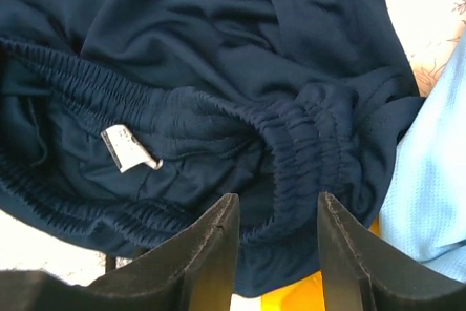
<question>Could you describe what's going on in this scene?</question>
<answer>A dark navy garment with a gathered waistband lies crumpled on a pale surface, with a small whitish tag showing inside it. Light blue fabric sits on the right, and a bit of something yellow-orange peeks out below. Two dark gripper fingers reach in from the bottom edge.</answer>
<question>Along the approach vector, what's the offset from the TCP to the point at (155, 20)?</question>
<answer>I'd say 16.2 cm.</answer>
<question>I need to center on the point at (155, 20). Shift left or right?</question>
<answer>Left, I think.</answer>
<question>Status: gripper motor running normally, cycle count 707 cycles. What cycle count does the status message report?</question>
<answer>707 cycles</answer>
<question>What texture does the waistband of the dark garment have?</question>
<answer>Gathered and ribbed</answer>
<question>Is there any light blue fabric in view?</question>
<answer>Yes, on the right side</answer>
